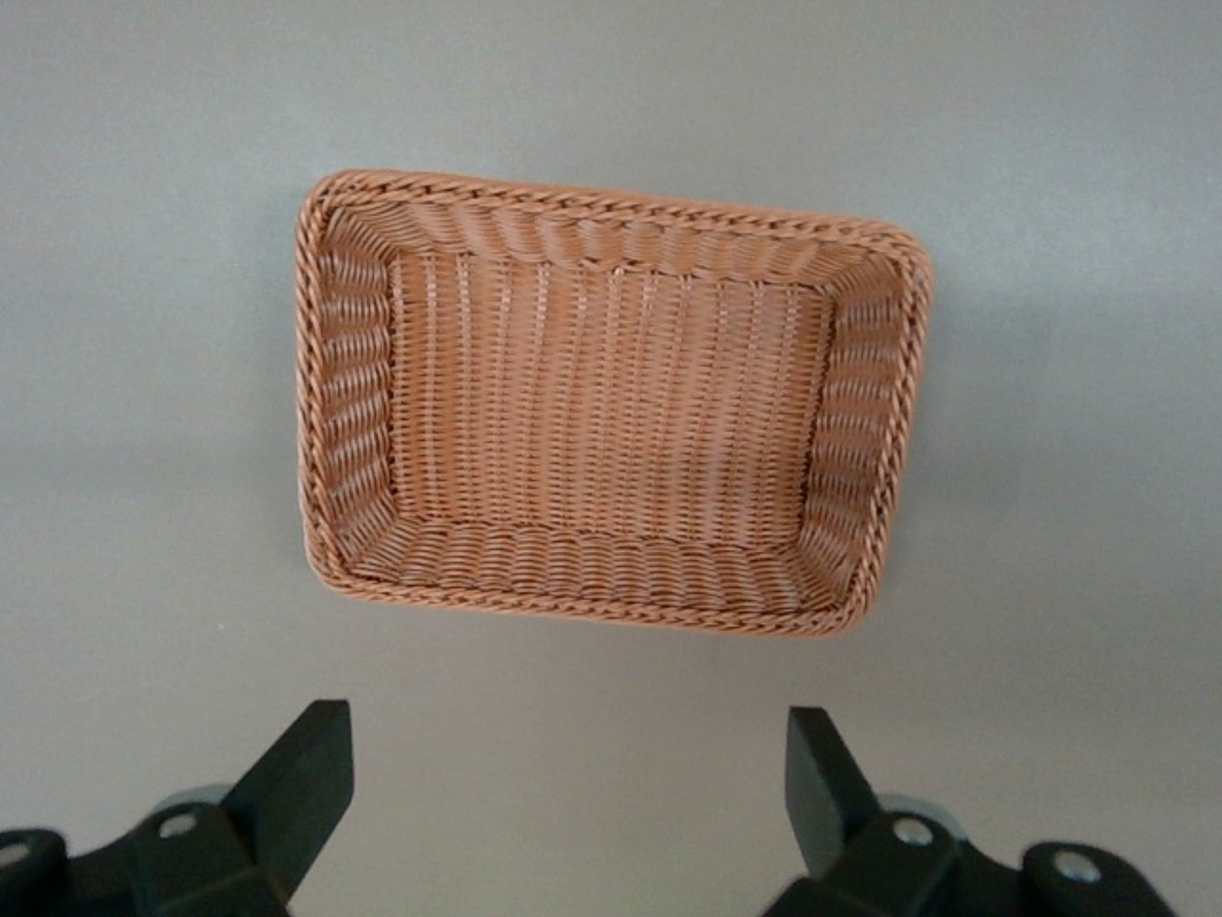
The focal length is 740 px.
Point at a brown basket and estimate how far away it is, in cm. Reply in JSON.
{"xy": [613, 405], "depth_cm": 47.3}
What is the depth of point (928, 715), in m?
0.542
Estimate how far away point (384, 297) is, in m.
0.451
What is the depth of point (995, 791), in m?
0.559
